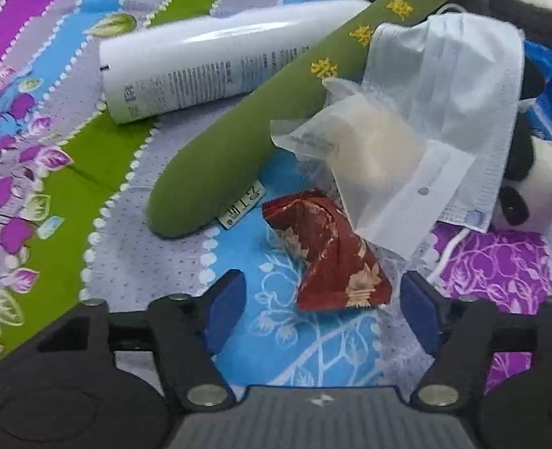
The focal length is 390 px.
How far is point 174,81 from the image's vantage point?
0.226 metres

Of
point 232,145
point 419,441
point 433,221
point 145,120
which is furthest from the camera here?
point 145,120

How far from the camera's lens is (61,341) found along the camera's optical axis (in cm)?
8.1

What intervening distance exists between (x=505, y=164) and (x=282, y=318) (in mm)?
141

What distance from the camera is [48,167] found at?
0.637ft

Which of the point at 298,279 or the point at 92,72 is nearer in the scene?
the point at 298,279

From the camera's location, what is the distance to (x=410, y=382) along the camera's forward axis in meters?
0.160

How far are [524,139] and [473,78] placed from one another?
4.6cm

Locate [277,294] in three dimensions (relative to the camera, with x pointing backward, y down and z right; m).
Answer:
(-0.185, 0.033, 0.000)

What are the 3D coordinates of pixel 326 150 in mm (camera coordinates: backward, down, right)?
(-186, -35, 24)

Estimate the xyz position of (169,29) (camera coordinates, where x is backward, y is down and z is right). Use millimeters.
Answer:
(-223, -122, -71)

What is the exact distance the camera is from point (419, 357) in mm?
166

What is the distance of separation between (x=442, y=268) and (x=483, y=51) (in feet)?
0.414

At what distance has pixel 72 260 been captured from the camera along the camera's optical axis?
167 millimetres

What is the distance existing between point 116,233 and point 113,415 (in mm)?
139

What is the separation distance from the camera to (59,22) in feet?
0.972

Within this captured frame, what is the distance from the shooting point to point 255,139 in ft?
0.654

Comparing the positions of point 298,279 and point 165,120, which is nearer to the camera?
point 298,279

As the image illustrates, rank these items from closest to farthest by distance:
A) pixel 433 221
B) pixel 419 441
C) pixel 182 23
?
1. pixel 419 441
2. pixel 433 221
3. pixel 182 23

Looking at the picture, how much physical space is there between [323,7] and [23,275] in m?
0.248

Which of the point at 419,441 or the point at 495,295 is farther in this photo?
the point at 495,295

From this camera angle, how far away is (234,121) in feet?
0.653

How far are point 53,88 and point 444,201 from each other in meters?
0.276
